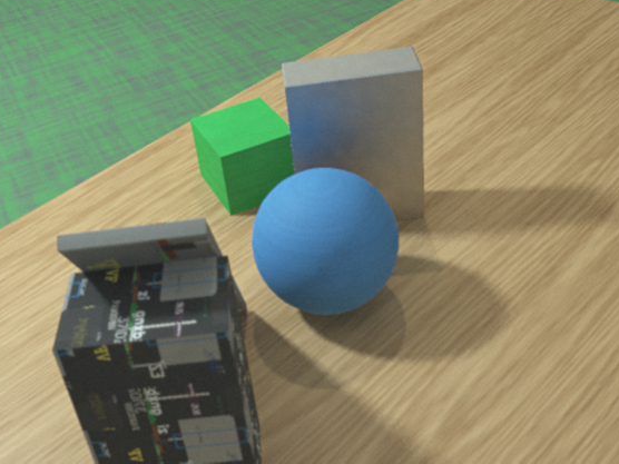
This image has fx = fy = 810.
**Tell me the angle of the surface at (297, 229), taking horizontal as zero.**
~46°.

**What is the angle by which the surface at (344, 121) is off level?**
~90°.

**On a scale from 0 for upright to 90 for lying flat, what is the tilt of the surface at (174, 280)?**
~90°.

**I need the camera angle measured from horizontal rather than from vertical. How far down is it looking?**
~38°.

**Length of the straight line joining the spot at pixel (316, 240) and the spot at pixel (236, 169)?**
~112 mm.

